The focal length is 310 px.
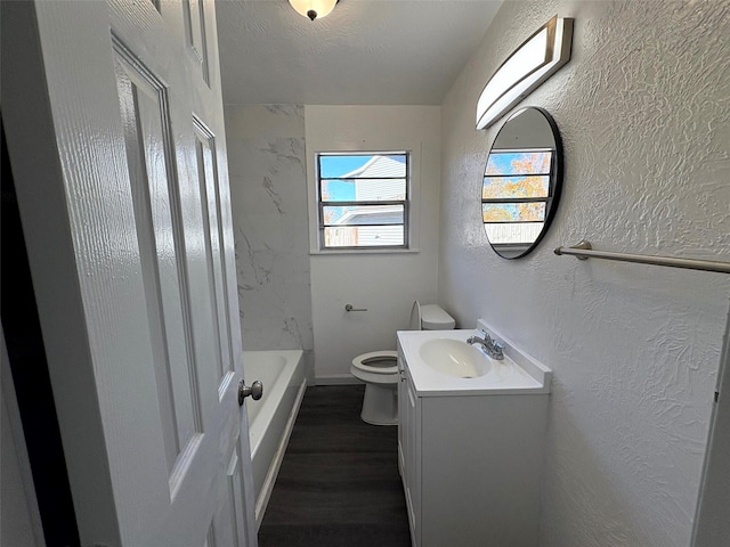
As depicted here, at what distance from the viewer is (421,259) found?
2.73m

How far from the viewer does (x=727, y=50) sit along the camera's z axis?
1.86ft

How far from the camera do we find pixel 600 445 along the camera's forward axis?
90cm

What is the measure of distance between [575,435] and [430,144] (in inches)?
88.6

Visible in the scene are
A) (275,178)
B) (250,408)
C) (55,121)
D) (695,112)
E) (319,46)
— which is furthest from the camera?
(275,178)

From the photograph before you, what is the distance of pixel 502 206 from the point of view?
1.44 m

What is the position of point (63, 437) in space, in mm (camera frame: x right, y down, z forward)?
(-301, 163, 313)

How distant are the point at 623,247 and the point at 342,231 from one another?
218 cm

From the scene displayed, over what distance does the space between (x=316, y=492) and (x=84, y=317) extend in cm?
180

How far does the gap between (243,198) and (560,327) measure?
242cm

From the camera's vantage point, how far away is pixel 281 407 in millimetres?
2062

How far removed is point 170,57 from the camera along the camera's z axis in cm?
56

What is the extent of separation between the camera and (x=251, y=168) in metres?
2.60

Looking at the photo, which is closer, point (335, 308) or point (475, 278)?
point (475, 278)

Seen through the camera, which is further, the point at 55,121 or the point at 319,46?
the point at 319,46

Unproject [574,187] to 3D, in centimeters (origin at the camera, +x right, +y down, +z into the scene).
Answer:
(66, -27, 100)

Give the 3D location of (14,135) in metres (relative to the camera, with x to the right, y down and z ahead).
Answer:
(-0.30, -0.12, 0.27)

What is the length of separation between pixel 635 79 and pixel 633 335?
62cm

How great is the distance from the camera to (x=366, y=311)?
2791 millimetres

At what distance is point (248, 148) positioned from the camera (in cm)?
257

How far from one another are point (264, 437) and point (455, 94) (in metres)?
2.45

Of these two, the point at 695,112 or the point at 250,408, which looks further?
the point at 250,408

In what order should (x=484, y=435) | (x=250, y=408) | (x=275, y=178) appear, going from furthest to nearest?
1. (x=275, y=178)
2. (x=250, y=408)
3. (x=484, y=435)
